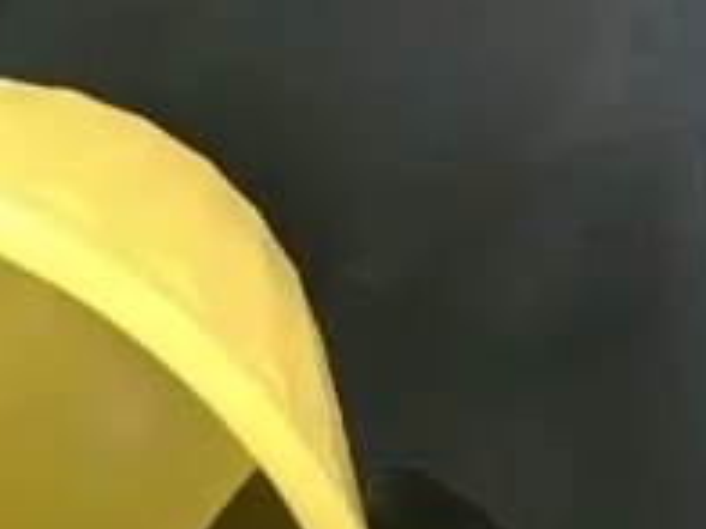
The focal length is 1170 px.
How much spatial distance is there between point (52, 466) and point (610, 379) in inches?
3.89

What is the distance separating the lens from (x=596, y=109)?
0.202m

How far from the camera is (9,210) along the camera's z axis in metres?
0.065

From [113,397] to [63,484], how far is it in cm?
1.4

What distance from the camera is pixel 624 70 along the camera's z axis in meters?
0.202

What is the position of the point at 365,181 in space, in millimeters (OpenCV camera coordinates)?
(2, -14, 202)

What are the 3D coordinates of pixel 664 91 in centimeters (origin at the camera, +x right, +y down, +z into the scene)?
(5.2, -2.9, 20.2)

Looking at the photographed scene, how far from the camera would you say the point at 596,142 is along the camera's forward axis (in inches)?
7.98

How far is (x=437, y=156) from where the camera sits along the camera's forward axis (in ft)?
0.663

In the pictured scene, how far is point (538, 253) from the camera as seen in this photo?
204 mm

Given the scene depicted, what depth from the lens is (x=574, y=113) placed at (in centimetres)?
20.2

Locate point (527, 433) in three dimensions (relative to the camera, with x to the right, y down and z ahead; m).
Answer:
(0.030, 0.030, 0.207)

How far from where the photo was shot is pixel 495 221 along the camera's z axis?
8.00 inches

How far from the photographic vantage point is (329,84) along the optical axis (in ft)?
0.657

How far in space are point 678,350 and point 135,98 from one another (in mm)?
103

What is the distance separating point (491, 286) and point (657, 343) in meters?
0.030
